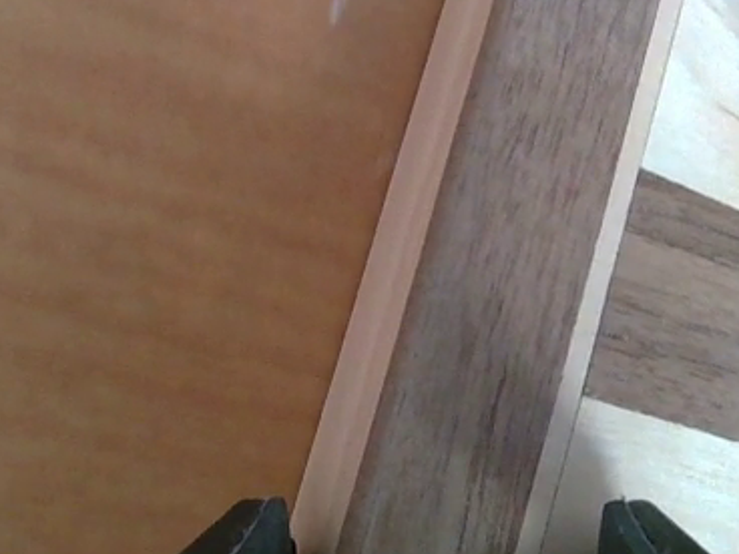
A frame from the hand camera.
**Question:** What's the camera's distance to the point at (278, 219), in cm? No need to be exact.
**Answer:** around 11 centimeters

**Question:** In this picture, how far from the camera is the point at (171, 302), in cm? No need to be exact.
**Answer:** around 11 centimeters

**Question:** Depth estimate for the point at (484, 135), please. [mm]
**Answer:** around 94 millimeters

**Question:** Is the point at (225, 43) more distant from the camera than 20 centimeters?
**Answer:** no

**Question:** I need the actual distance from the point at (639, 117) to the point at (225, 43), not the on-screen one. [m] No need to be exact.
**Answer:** around 0.06 meters

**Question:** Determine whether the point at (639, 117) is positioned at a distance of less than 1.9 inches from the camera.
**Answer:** no

